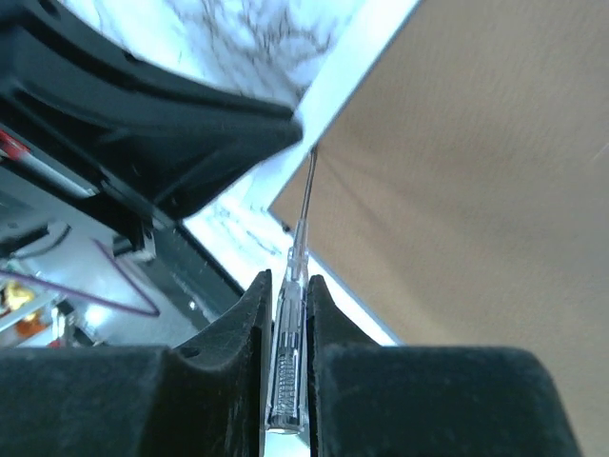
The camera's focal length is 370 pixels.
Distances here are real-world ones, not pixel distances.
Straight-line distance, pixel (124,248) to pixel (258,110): 9.3 cm.
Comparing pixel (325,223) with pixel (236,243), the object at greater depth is pixel (236,243).
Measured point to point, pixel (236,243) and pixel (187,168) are 15.1 cm apart.
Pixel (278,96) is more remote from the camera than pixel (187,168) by 4.4 cm.
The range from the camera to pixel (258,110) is 18.5 cm.
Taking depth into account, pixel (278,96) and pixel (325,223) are 8.3 cm apart.
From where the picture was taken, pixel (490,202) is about 17.7 cm away.
